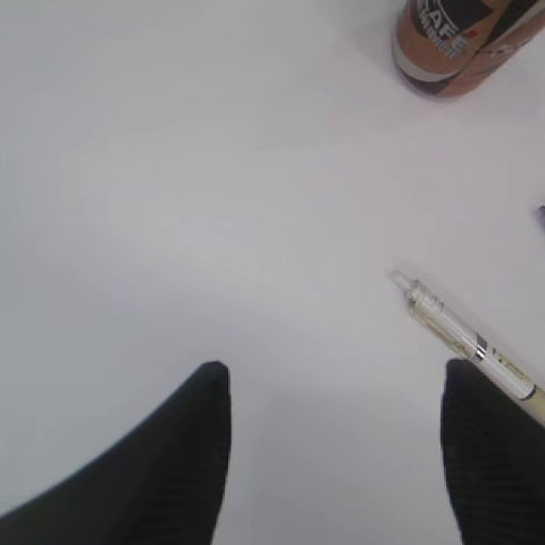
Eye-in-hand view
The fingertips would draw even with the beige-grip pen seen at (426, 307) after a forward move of 0.16 m.
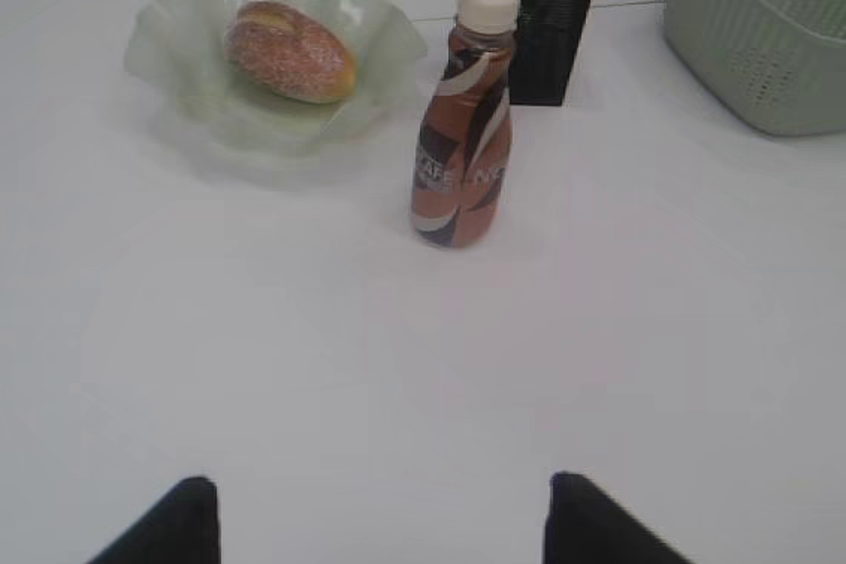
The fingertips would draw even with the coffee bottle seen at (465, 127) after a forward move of 0.34 m.
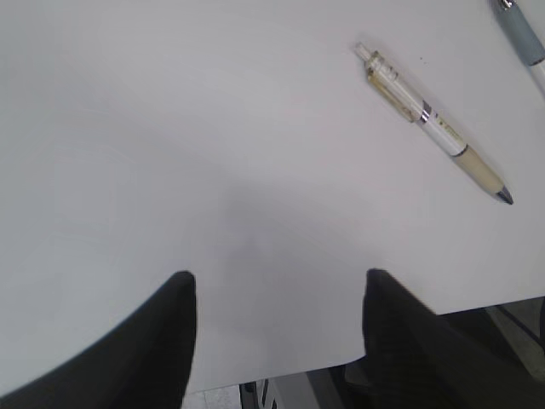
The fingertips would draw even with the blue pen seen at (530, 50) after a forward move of 0.18 m.
